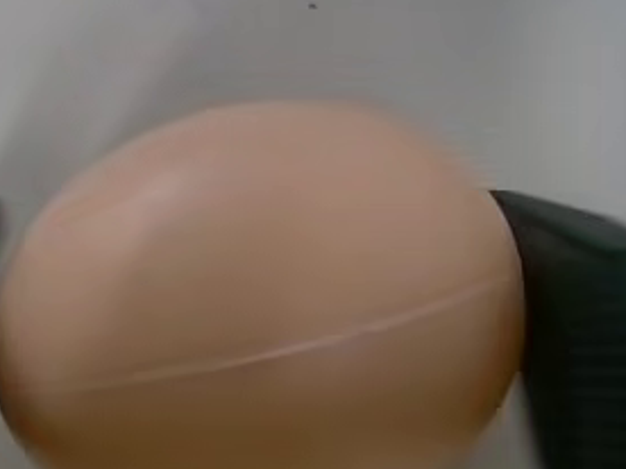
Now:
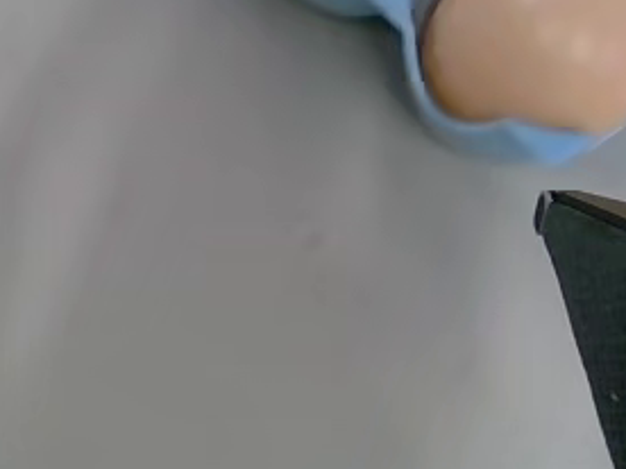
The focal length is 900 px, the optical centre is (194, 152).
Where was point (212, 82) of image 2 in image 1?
out of view
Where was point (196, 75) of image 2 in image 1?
out of view
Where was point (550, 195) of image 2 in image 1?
on the gripper
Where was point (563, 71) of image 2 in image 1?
out of view
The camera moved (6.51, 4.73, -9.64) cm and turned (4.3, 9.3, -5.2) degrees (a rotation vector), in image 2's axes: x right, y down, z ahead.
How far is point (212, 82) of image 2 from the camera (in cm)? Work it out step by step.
In image 1: out of view, so can't triangulate
Estimated depth ≈ 19.0 cm
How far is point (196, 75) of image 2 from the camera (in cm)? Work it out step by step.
In image 1: out of view, so can't triangulate
Estimated depth ≈ 19.0 cm
